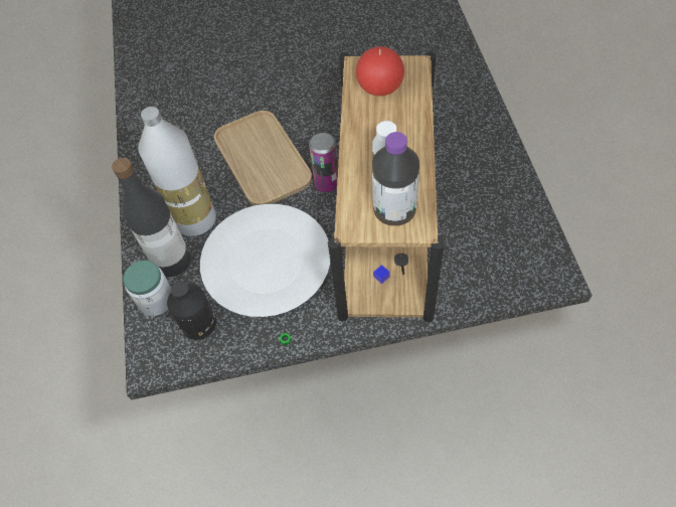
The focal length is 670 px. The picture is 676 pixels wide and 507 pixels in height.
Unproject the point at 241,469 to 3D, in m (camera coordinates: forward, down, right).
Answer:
(1.877, 0.603, -0.268)

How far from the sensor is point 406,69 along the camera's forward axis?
121.3cm

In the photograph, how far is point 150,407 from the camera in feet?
6.516

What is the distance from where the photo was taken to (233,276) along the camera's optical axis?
51.45 inches

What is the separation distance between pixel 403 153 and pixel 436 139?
55.7cm

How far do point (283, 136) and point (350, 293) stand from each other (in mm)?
427

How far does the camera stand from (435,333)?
4.089 ft

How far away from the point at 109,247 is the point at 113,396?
53.8cm

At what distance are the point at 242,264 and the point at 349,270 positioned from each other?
21.2 cm

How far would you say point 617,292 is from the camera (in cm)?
208.9

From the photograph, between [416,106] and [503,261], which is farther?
[503,261]

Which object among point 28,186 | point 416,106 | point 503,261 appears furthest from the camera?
point 28,186

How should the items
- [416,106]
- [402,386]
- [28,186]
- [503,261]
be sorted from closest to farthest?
[416,106] < [503,261] < [402,386] < [28,186]

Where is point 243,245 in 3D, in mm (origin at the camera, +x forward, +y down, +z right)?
(1342, -15, -188)

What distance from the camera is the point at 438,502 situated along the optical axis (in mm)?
1799

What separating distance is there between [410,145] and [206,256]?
1.539 feet

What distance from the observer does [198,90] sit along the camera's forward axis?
5.185 feet

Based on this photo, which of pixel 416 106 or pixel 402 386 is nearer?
pixel 416 106

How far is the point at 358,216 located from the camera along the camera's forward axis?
1052mm

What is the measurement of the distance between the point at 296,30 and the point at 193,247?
2.150 ft

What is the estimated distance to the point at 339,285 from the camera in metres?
1.126

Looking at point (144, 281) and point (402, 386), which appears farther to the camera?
point (402, 386)

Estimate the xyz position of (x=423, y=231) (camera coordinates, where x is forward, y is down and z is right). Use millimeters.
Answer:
(1031, -33, 131)
